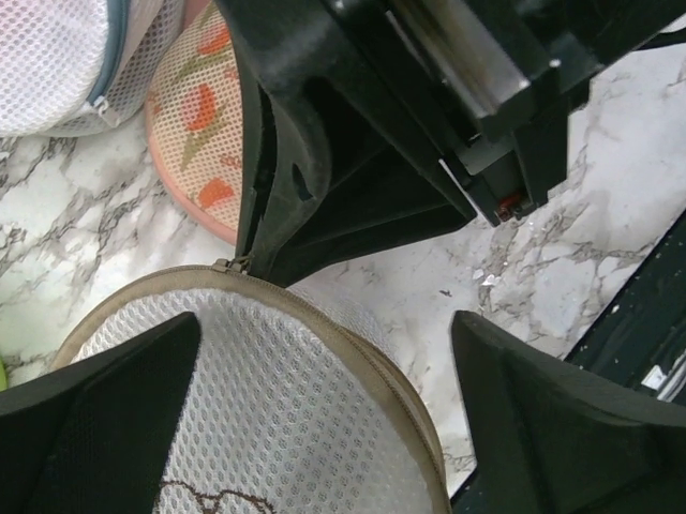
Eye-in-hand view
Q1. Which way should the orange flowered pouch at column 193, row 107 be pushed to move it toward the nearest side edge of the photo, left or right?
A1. Left.

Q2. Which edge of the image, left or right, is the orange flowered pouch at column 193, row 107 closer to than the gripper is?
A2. Left.

